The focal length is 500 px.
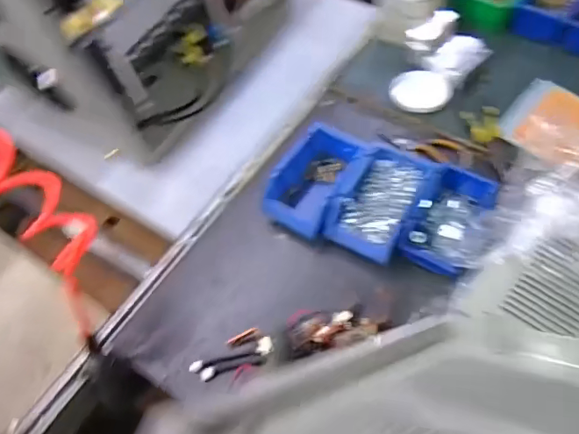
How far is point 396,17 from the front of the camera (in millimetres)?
966

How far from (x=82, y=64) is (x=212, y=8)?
36.5 cm

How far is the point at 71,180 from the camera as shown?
3.483ft

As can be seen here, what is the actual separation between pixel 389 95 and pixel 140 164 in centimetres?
48.0

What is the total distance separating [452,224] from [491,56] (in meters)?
0.39

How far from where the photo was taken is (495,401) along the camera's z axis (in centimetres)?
46.9

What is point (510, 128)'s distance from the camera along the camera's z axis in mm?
913

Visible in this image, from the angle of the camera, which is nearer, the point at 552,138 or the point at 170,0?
the point at 552,138

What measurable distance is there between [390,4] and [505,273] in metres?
0.59

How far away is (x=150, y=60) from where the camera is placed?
1043 millimetres

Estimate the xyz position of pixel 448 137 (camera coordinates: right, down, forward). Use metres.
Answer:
(0.291, -0.146, 0.886)

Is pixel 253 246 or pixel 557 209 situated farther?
pixel 253 246

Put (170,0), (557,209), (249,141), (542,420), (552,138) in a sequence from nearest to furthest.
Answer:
(542,420)
(557,209)
(552,138)
(170,0)
(249,141)

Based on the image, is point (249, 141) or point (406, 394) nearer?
point (406, 394)

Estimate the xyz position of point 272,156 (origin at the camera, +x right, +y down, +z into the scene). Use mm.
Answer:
(-30, -111, 916)

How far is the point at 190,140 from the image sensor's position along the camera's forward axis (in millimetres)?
979

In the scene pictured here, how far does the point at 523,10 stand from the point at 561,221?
0.51 m

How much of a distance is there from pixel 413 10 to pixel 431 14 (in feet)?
0.12

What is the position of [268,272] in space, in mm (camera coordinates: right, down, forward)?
(-34, 90, 821)

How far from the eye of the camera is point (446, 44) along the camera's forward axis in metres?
0.92

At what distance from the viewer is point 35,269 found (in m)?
0.86

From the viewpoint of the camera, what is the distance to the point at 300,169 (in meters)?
0.86

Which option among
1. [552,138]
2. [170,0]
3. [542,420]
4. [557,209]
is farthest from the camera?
[170,0]
